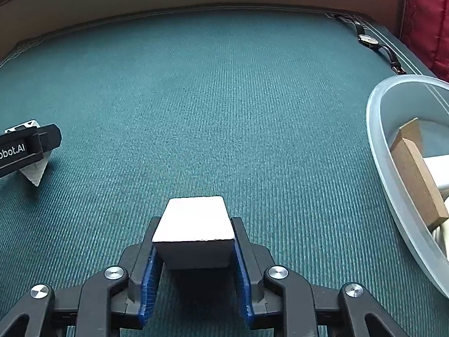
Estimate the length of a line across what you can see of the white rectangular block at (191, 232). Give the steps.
Physical size: about 3.1 cm
Endpoints: (153, 234), (233, 231)
Size in the image = sqrt((233 - 153)^2 + (234 - 231)^2) = 80 px
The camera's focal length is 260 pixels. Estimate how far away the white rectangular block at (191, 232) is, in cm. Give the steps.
Distance = focal length * physical size / size in the image = 260 * 3.1 / 80 = 10.1 cm
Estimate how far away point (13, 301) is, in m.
0.111
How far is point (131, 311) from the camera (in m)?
0.064
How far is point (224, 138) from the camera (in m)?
0.186
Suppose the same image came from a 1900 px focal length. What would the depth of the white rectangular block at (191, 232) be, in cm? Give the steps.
Distance = focal length * physical size / size in the image = 1900 * 3.1 / 80 = 73.6 cm
